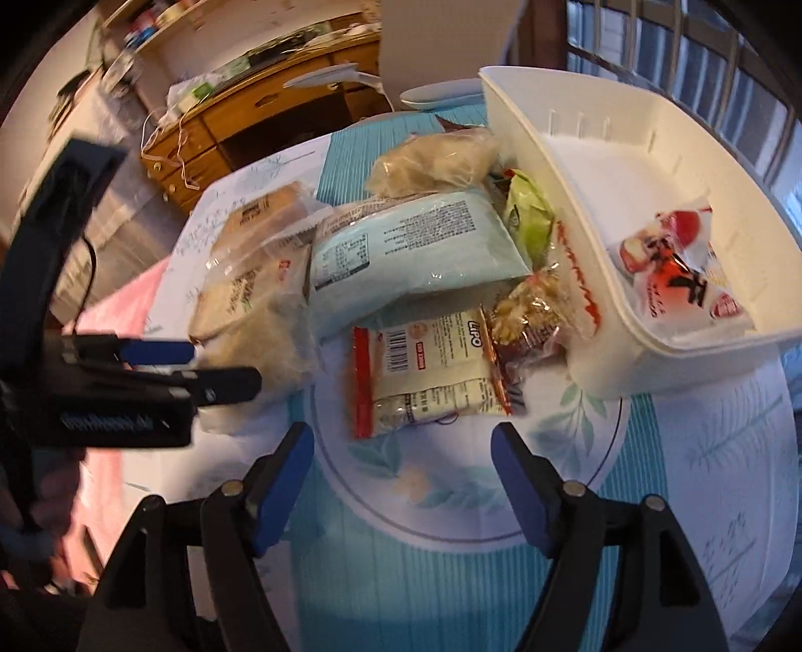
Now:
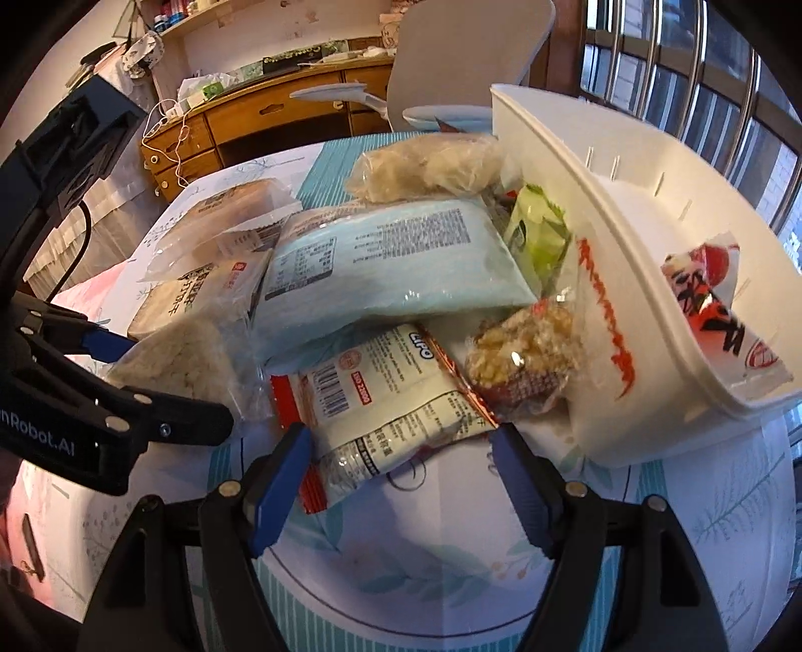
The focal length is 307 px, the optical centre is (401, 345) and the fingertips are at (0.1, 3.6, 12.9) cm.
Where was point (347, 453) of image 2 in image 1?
[396, 402]
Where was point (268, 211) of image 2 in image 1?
[304, 217]
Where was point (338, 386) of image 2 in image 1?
[404, 350]
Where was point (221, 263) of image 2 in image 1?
[267, 263]
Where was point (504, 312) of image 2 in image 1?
[508, 285]
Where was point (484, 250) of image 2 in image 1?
[487, 235]
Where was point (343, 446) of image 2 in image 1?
[395, 396]
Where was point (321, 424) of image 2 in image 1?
[383, 375]
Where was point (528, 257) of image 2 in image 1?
[522, 236]
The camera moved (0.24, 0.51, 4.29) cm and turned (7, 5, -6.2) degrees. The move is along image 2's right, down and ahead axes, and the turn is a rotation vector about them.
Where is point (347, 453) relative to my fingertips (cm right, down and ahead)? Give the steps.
In image 1: (396, 402)
Lens distortion: too large to triangulate
Depth ≈ 11.5 cm
Right of the camera ≈ -2.2 cm
Down from the camera ≈ 4.3 cm
Offset = (right, down, depth) - fingertips = (-2.2, 4.3, 11.5) - (0.1, 3.6, 12.9) = (-2.3, 0.7, -1.4) cm
Between the fingers? maybe
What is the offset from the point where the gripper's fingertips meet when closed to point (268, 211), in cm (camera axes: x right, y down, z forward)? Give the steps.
In image 1: (304, 217)
Lens distortion: too large to triangulate
Depth ≈ 15.8 cm
Right of the camera ≈ -8.0 cm
Down from the camera ≈ -8.0 cm
Offset = (right, down, depth) - fingertips = (-8.0, -8.0, 15.8) - (0.1, 3.6, 12.9) = (-8.1, -11.6, 2.9) cm
Between the fingers? no
